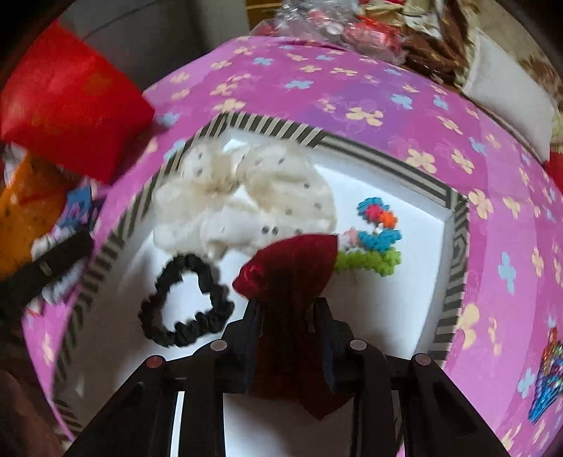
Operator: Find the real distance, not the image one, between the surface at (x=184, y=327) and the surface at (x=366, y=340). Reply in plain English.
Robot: Going straight from the surface at (x=184, y=327) to the surface at (x=366, y=340) covers 4.5 inches.
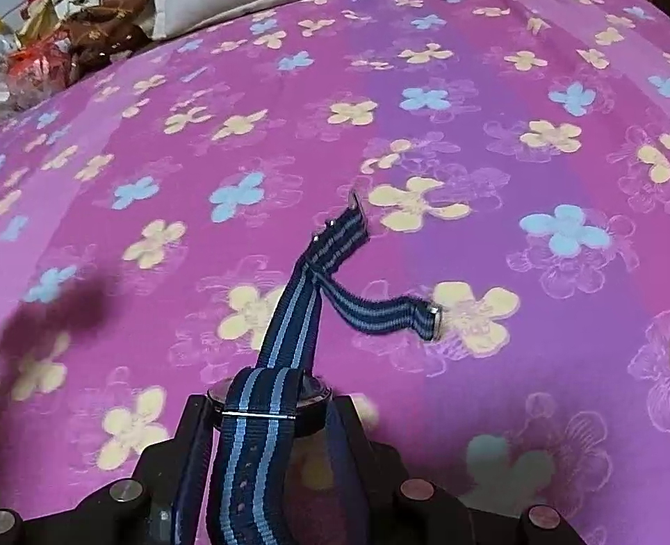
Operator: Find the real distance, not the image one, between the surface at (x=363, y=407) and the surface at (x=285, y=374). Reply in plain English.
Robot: Going straight from the surface at (x=363, y=407) to the surface at (x=285, y=374) covers 1.5 inches.
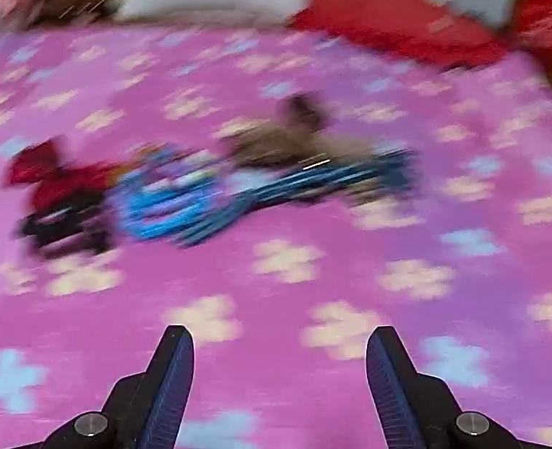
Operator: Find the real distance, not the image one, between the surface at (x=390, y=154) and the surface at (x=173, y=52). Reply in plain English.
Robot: Going straight from the surface at (x=390, y=154) to the surface at (x=173, y=52) covers 15.1 inches.
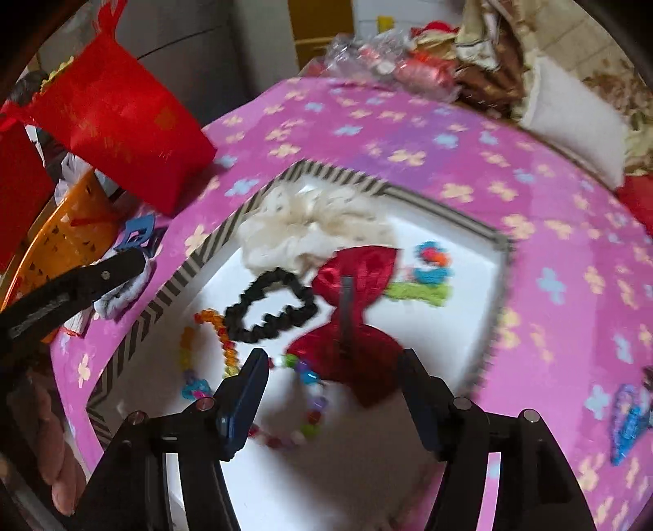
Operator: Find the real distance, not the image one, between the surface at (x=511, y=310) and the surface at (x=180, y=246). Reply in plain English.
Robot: Going straight from the surface at (x=511, y=310) to the surface at (x=180, y=246) covers 13.5 inches.
